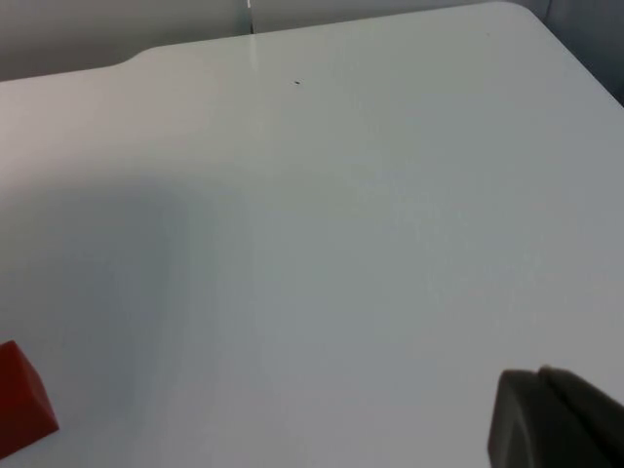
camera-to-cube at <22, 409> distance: 37.2 centimetres
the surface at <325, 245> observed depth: 51.0 centimetres
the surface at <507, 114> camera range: 62.5 centimetres
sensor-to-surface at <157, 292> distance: 48.0 centimetres
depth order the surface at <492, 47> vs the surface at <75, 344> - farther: the surface at <492, 47>
